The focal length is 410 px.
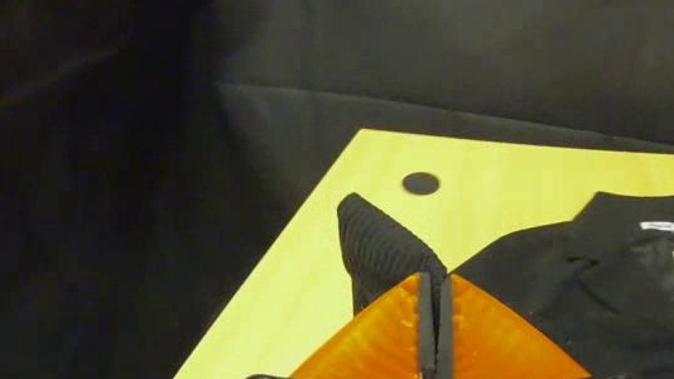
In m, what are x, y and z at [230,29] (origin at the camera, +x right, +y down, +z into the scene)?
(-0.252, -0.374, 0.793)

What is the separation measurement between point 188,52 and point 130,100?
208mm

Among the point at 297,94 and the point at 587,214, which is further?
the point at 297,94

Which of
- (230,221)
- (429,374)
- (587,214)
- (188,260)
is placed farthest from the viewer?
(230,221)

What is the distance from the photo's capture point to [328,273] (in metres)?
0.395

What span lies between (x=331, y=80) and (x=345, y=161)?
1.004ft

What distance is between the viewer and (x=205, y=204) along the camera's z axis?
909 mm

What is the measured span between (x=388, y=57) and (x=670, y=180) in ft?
1.805

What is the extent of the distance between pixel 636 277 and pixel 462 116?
492mm

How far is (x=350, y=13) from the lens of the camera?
68.7 centimetres

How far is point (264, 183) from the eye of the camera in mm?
1025

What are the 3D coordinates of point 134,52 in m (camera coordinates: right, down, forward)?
(-0.363, -0.233, 0.589)

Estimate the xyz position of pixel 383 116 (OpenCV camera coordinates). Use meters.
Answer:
(0.092, -0.166, 0.790)

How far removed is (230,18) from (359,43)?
1.001 feet

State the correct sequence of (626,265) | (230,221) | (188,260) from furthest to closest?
(230,221), (188,260), (626,265)

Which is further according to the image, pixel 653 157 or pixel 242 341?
pixel 653 157

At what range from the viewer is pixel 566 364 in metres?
0.082

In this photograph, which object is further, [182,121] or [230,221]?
[230,221]

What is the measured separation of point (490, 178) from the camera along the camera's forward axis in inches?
19.49

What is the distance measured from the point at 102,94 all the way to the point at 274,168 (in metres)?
0.504

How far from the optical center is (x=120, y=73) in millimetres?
571

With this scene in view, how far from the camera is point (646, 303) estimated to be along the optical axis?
265 millimetres

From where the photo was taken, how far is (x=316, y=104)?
0.843 m
